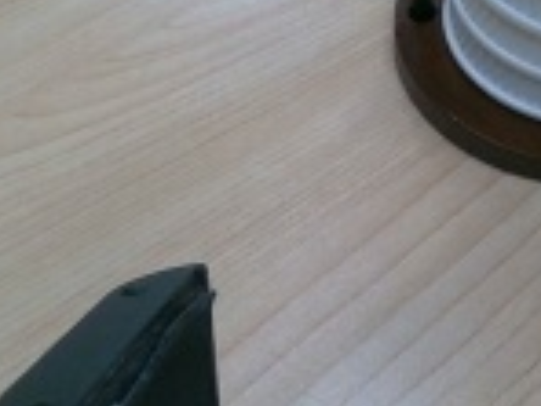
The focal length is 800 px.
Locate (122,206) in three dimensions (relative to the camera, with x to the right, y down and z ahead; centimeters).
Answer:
(-4.0, 0.2, 23.2)

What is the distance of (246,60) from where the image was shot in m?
0.258

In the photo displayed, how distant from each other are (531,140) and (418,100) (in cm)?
3.7

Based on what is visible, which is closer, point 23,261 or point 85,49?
point 23,261

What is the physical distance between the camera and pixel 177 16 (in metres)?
0.271

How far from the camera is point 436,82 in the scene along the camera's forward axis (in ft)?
0.765

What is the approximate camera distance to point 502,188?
8.79 inches

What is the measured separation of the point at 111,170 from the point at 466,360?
0.115m

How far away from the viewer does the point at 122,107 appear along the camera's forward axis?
0.252m

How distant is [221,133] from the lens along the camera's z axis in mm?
243

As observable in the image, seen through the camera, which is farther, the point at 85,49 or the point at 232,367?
the point at 85,49

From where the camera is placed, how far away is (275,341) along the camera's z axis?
205mm

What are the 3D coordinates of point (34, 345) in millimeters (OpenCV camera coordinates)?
(-58, 36, 211)

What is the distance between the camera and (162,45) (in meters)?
0.265

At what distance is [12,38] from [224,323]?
12.3 centimetres

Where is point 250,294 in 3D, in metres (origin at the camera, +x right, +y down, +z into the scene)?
(-0.005, 0.024, 0.213)

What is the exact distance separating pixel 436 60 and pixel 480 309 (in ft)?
0.258

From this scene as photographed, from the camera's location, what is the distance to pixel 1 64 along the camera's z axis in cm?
26.6

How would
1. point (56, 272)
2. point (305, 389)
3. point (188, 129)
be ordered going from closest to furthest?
point (305, 389), point (56, 272), point (188, 129)

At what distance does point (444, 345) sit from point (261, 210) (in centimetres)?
6.4

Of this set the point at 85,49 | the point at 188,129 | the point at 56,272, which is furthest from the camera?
the point at 85,49

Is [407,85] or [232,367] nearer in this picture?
[232,367]

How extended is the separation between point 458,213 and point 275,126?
0.061m
